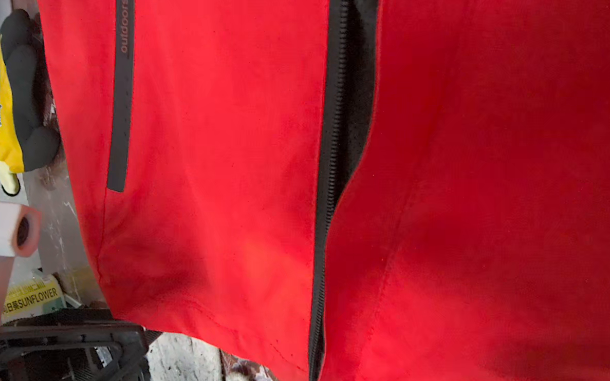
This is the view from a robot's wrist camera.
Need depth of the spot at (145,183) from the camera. ~0.222 m
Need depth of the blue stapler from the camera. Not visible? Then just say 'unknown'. unknown
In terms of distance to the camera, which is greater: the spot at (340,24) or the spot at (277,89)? The spot at (277,89)
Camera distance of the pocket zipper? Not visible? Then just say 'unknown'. ~0.214 m
